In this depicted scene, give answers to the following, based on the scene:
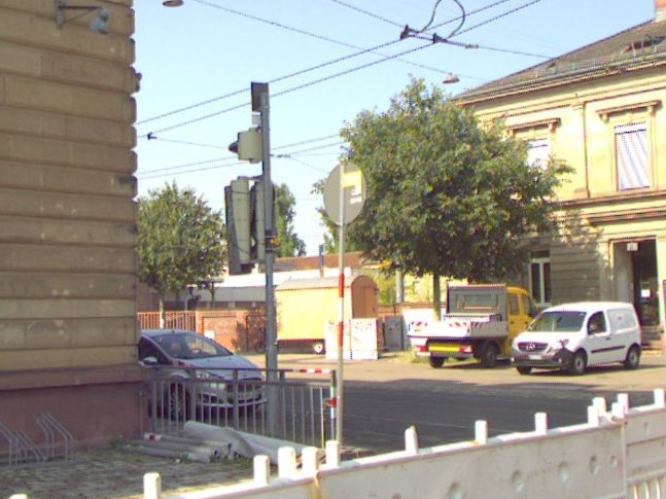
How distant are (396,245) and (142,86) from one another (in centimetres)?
2043

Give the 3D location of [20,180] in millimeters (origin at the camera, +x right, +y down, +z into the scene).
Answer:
(-3511, -757, 11122)

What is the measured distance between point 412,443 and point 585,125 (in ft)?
91.2

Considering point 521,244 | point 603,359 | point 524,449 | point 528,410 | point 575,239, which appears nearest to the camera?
point 524,449

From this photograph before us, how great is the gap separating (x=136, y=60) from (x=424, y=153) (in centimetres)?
2071

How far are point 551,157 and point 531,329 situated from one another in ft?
30.2

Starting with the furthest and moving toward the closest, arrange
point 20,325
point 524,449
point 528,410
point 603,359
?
point 603,359 → point 528,410 → point 524,449 → point 20,325

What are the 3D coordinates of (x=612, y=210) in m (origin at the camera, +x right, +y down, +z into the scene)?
(9.48, -1.29, 37.65)

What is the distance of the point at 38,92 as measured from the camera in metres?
11.4

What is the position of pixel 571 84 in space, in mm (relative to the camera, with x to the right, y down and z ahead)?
(8375, -5709, 38878)

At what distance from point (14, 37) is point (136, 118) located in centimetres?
187

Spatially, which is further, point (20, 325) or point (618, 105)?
point (618, 105)

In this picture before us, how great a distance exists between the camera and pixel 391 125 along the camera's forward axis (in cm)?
3440

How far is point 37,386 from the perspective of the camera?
11.1m

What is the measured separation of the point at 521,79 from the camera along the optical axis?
130 feet

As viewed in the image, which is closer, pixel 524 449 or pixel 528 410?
pixel 524 449

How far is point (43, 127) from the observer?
1143 cm

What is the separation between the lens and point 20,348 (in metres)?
11.0

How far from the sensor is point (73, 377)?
11.4 metres

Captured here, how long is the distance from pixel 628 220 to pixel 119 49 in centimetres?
2804

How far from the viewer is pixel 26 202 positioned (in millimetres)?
11137

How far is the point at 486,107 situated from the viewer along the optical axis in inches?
1617

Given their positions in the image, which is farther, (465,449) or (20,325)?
(465,449)
